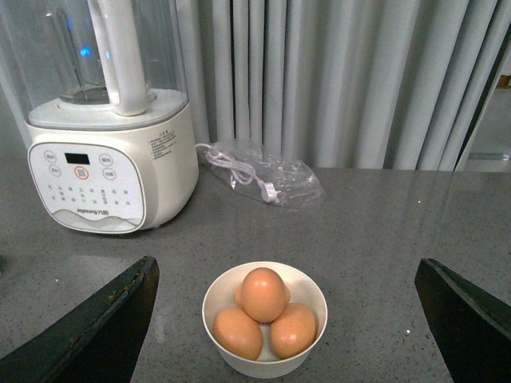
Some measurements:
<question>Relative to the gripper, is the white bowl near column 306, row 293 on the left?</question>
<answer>No.</answer>
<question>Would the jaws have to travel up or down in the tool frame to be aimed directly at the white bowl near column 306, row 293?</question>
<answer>Down.</answer>
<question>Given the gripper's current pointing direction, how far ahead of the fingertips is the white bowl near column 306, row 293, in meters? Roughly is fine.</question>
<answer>Roughly 0.16 meters.</answer>
